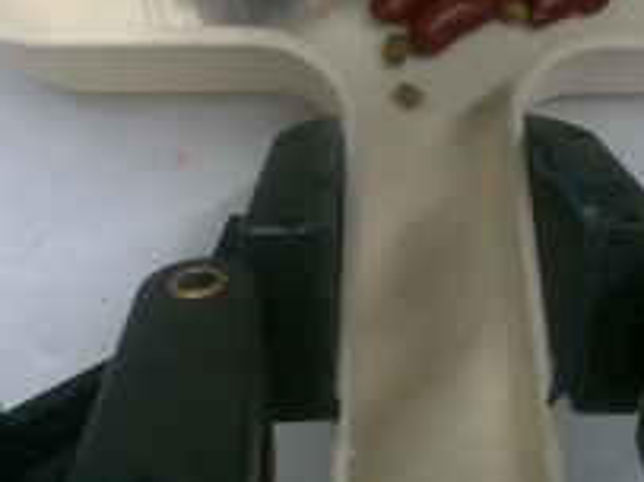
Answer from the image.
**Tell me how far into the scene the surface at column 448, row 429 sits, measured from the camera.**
The depth is 92 millimetres.

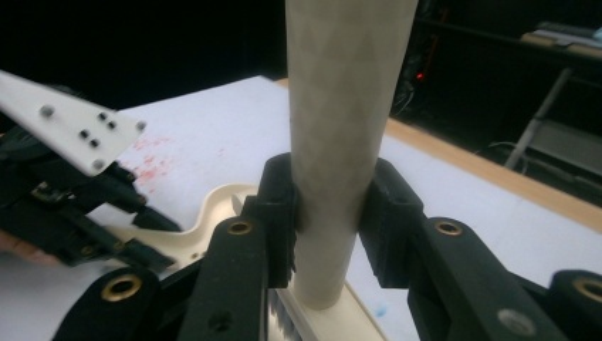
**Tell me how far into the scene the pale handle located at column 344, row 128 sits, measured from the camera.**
The depth is 68 millimetres.

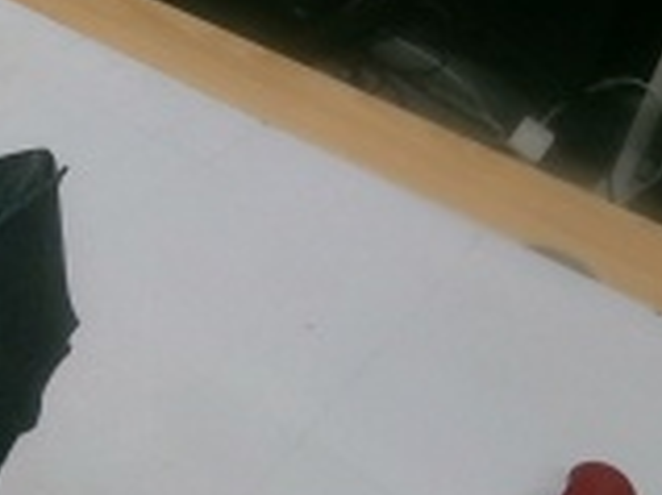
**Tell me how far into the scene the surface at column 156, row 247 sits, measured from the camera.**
The depth is 359 millimetres.

